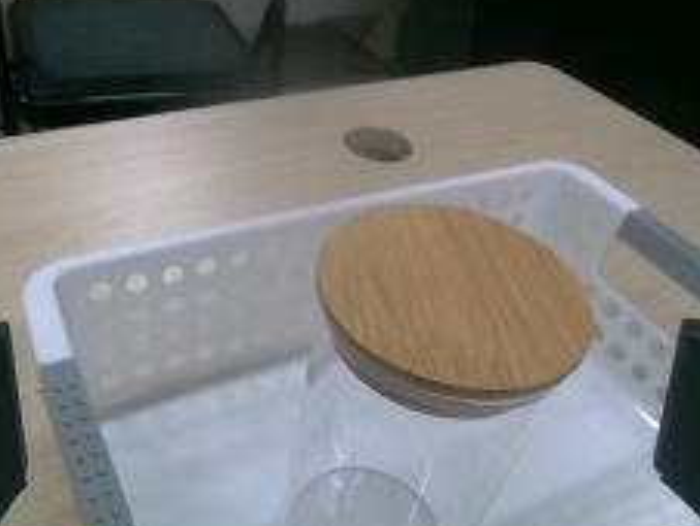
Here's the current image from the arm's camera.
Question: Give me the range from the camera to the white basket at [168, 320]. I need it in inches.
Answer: ~11in

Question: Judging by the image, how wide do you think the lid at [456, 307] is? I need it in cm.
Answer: ~6cm

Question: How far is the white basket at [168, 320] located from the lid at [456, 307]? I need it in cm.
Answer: ~14cm

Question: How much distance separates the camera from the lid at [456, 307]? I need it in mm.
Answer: ~158mm

